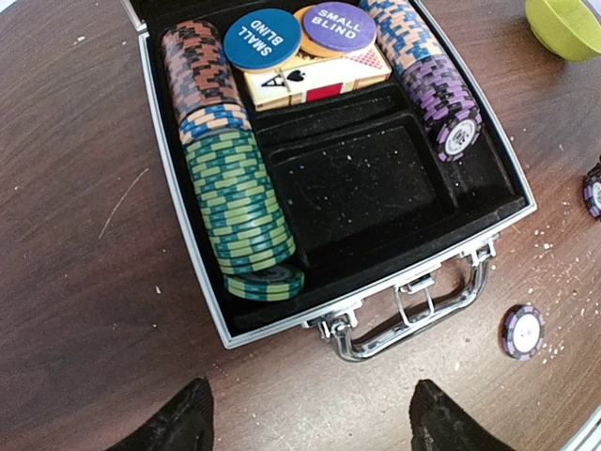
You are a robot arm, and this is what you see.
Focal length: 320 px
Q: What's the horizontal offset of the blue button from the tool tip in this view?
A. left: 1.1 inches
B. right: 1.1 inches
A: A. left: 1.1 inches
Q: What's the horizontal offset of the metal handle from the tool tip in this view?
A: Right: 0.5 inches.
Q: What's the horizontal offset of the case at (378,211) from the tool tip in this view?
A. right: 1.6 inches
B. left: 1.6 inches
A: A. right: 1.6 inches
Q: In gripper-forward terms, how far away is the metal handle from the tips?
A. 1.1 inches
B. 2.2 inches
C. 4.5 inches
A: B. 2.2 inches
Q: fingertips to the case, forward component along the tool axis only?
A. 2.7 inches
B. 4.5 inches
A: B. 4.5 inches
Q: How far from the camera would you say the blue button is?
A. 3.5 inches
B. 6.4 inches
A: B. 6.4 inches
